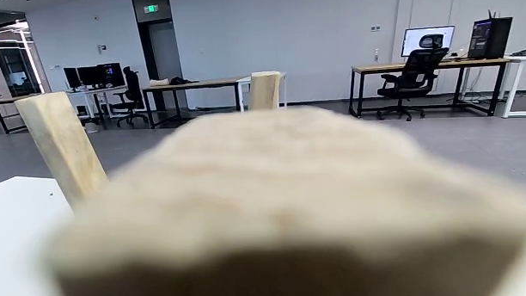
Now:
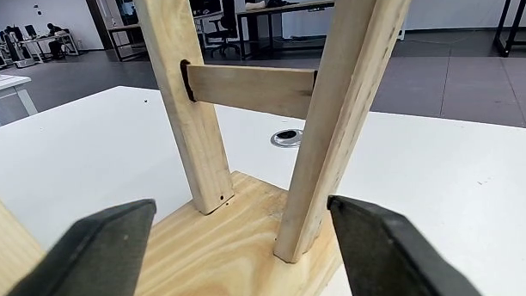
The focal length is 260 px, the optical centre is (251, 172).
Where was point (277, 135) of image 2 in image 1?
hidden
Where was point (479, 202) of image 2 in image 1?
hidden
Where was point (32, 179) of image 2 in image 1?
out of view
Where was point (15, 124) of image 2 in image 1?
out of view
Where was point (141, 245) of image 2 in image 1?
on the gripper
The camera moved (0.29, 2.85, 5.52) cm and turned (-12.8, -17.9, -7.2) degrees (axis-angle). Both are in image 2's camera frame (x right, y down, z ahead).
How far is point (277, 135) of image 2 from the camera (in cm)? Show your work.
Same point in image 1: hidden, so can't triangulate
Estimated depth ≈ 38.1 cm
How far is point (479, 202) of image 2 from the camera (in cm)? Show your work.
Same point in image 1: hidden, so can't triangulate
Estimated depth ≈ 23.2 cm
